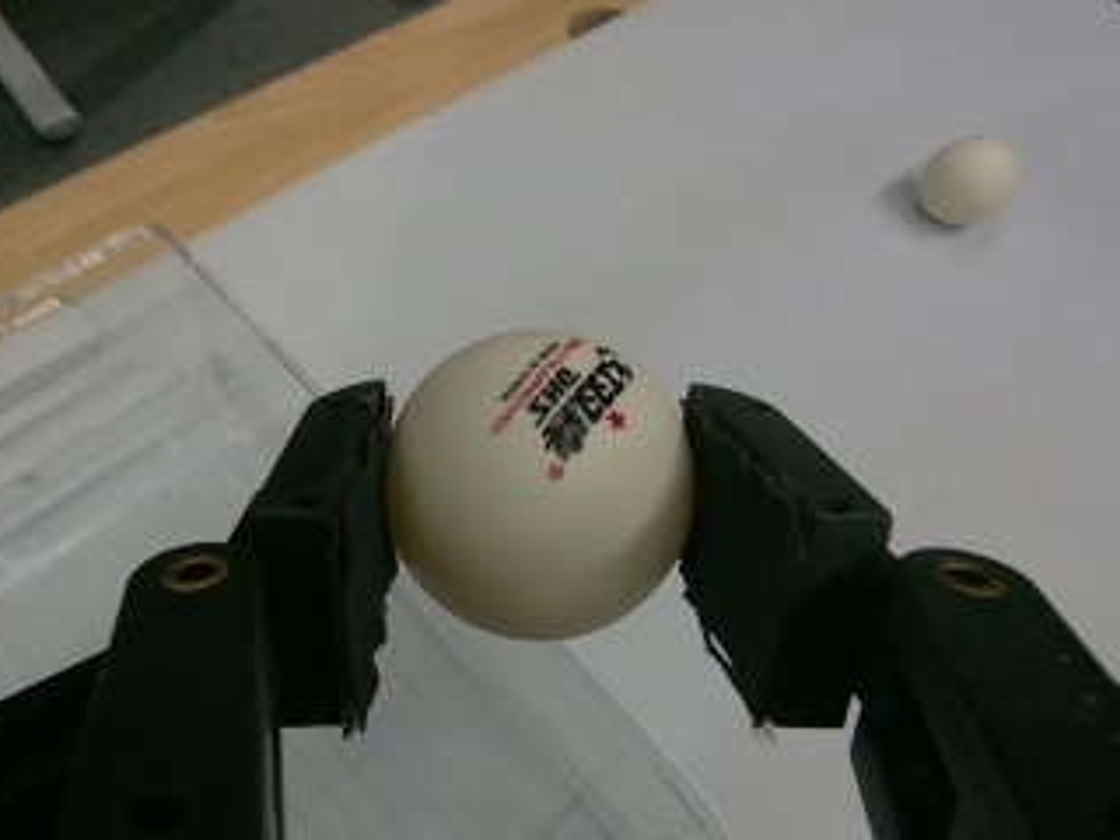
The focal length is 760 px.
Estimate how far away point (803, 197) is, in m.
0.380
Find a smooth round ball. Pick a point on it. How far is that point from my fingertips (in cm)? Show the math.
Where the fingertips would meet: pixel (530, 471), depth ≈ 11.4 cm
Smooth round ball: pixel (974, 176), depth ≈ 34.5 cm
Forward = object depth − fingertip depth = 34.5 − 11.4 = 23.1 cm
Right of the fingertips ≈ 22.3 cm
Down from the fingertips ≈ -11.9 cm
Total distance = √(forward² + right² + down²) = √(23.1² + 22.3² + (-11.9)²) = 34.2 cm
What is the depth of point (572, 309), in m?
0.339
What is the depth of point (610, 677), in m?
0.262
